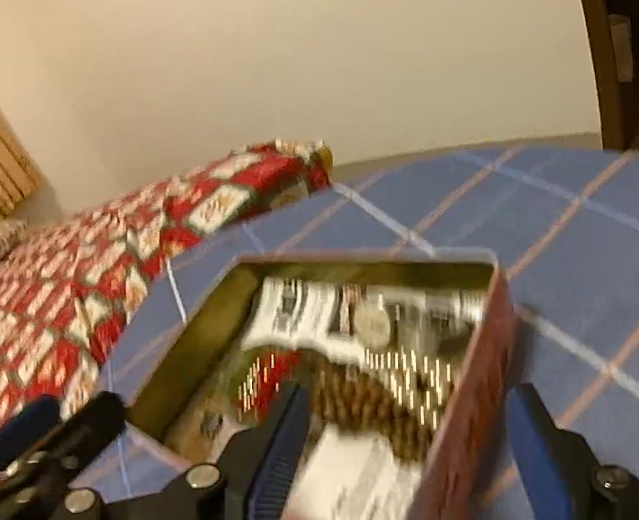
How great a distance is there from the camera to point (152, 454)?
0.27 m

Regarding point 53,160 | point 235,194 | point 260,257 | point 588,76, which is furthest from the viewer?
point 53,160

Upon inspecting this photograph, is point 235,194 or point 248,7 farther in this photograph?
point 248,7

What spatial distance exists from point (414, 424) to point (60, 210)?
2.46m

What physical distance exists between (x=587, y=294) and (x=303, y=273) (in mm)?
180

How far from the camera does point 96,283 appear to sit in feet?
1.77

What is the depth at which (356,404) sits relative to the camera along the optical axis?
196mm

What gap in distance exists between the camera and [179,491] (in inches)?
2.86

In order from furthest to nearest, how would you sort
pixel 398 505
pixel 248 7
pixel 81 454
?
1. pixel 248 7
2. pixel 398 505
3. pixel 81 454

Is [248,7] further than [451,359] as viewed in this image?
Yes

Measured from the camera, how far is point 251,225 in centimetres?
43.5

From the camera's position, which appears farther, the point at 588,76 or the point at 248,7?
the point at 248,7

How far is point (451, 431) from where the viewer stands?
0.487 feet

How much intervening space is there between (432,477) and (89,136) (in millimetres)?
2531

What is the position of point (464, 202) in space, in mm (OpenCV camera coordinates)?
(106, -43, 308)

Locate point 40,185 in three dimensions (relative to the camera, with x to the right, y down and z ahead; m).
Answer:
(-1.521, -0.405, 1.977)

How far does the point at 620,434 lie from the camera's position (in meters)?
0.14

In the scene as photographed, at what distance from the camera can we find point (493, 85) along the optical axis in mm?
1205

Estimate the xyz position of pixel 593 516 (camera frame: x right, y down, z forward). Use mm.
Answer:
(48, 47, 58)

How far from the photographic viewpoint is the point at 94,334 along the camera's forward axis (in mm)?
440

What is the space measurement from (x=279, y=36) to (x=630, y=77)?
4.932ft

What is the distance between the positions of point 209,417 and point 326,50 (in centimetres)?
134.3

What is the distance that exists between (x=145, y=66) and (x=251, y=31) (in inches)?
22.94
